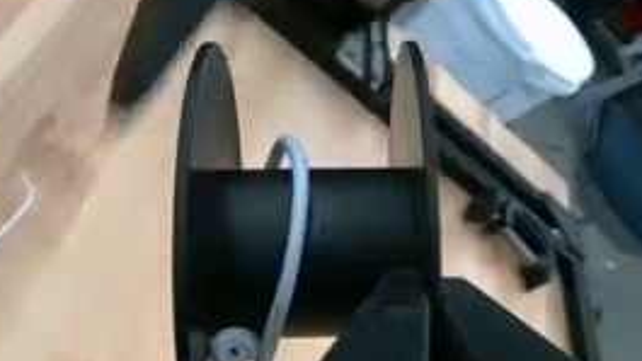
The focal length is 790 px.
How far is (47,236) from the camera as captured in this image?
0.400 metres

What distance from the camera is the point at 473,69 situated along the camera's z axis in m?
1.784

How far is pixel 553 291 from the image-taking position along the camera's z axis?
754 millimetres

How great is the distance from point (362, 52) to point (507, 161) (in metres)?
0.248

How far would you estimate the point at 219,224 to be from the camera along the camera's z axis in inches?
4.80

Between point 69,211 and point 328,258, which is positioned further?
point 69,211

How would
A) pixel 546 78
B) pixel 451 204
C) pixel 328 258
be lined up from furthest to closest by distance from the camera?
pixel 546 78
pixel 451 204
pixel 328 258

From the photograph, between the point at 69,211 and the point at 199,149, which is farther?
the point at 69,211

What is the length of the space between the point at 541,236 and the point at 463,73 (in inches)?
43.41

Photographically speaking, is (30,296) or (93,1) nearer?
(30,296)

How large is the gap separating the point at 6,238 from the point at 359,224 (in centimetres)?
30.7

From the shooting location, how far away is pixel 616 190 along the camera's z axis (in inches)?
79.61

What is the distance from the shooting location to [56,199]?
417mm

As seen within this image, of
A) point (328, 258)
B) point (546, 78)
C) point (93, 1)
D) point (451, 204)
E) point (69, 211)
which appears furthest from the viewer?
point (546, 78)

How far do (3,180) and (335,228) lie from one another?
1.061ft

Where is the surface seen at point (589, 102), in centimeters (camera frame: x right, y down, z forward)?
(78.5, -22.6, 225.1)

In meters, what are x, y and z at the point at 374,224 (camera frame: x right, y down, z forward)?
(0.008, 0.007, 0.120)

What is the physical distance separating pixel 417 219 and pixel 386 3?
127 mm

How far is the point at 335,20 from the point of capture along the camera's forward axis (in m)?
0.254

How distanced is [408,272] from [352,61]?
58.8 cm

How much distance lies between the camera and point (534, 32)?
1767 mm

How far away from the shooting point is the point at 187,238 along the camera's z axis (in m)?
0.120

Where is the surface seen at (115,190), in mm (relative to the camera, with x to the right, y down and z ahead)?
(-116, 5, 449)
